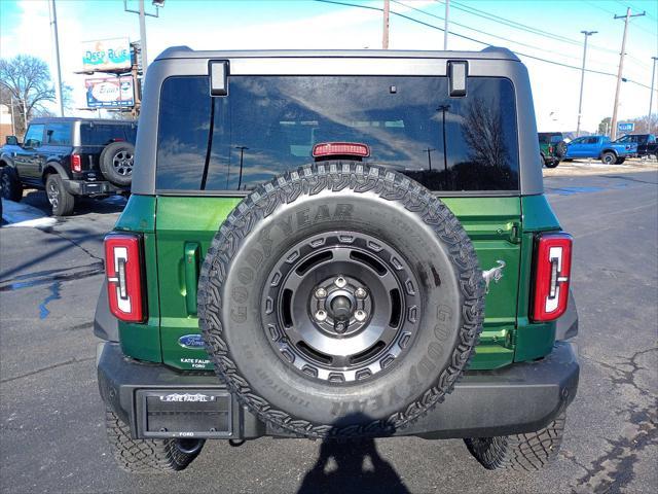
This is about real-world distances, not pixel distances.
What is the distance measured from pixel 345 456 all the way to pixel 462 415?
988mm

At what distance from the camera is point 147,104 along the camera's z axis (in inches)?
93.6

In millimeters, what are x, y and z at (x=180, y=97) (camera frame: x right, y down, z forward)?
(-651, -656, 2354)

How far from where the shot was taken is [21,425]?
3303mm

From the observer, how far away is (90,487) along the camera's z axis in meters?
2.72

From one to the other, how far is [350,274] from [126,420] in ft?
3.66

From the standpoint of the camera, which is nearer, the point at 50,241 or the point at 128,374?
the point at 128,374

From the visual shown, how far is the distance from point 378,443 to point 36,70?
282 feet

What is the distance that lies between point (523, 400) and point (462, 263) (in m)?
0.71

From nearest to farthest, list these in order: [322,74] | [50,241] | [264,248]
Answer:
[264,248] < [322,74] < [50,241]

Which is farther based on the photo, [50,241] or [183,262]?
[50,241]

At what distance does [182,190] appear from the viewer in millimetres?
2295

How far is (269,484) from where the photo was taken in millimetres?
2754

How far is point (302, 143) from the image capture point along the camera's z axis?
2.37 m

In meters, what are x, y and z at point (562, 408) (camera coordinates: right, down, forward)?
(1.01, 0.69, 2.32)

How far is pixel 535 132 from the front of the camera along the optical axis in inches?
95.0

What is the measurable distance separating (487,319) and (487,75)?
3.49 ft

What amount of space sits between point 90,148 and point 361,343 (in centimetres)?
1083

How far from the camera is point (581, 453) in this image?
3070 mm

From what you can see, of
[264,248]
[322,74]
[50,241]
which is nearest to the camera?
[264,248]

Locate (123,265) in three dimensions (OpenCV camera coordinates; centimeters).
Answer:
(-87, 8, 228)

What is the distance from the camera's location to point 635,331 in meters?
5.13

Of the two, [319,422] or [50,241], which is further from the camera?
[50,241]
